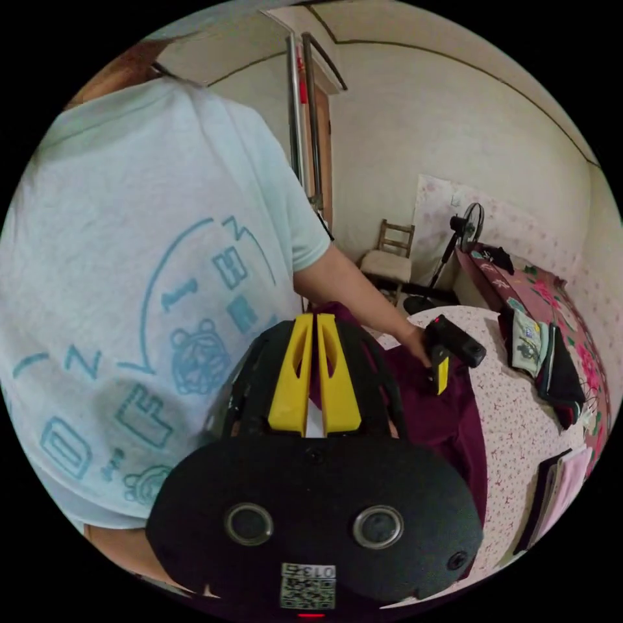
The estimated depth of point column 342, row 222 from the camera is 1.8 m.
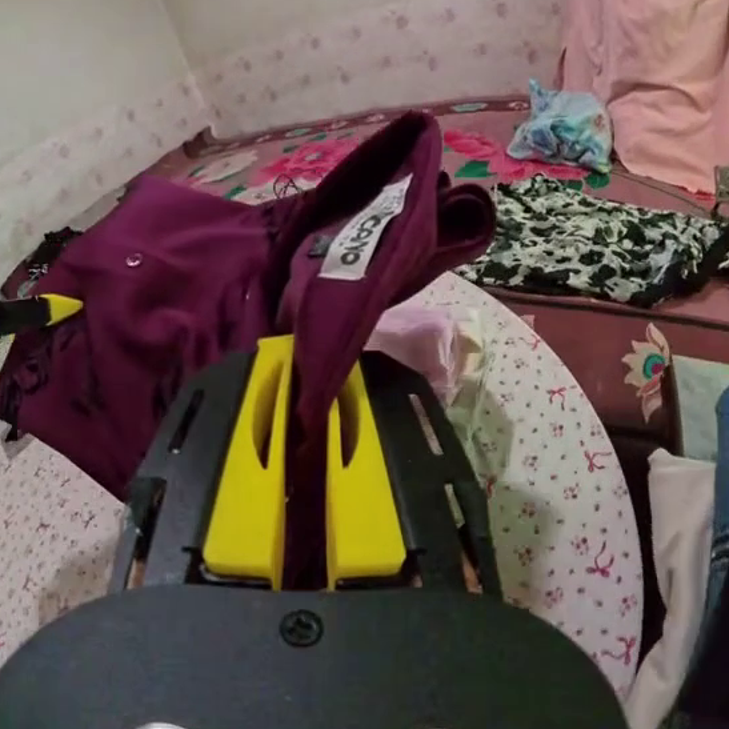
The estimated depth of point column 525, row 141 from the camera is 1.1 m.
